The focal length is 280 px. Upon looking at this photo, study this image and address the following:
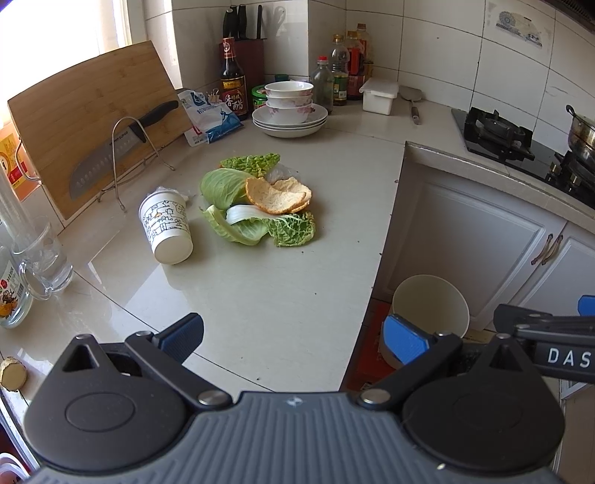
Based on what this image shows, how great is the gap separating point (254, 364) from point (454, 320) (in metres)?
0.739

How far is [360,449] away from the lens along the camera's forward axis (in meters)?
0.043

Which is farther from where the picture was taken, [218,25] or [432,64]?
[432,64]

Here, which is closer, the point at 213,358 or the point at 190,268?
the point at 213,358

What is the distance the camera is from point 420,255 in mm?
920

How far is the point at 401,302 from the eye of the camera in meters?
0.826

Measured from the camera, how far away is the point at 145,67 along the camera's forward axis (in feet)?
1.425

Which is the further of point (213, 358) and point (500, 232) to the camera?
point (500, 232)

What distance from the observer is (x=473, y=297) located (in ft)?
3.042

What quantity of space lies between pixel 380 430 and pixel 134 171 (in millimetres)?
660

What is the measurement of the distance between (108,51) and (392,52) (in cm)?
102.1

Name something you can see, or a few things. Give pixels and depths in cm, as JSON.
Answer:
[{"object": "curled orange peel", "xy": [277, 196], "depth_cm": 41.1}]

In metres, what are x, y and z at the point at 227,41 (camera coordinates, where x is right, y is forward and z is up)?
(-0.172, 0.549, 0.538)

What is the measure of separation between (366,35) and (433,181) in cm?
64.9

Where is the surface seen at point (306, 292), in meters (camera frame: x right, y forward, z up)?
(0.014, 0.320, -0.048)

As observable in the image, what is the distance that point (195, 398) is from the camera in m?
0.060

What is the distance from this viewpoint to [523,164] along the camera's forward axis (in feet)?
1.901

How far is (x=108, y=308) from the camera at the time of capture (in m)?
0.297
